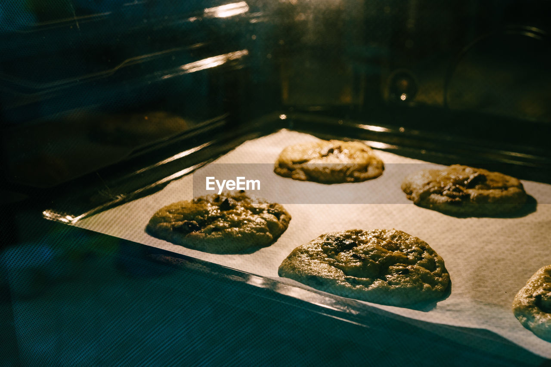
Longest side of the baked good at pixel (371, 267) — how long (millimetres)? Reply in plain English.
93mm.
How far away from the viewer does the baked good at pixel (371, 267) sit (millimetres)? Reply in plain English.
Close to 405mm.
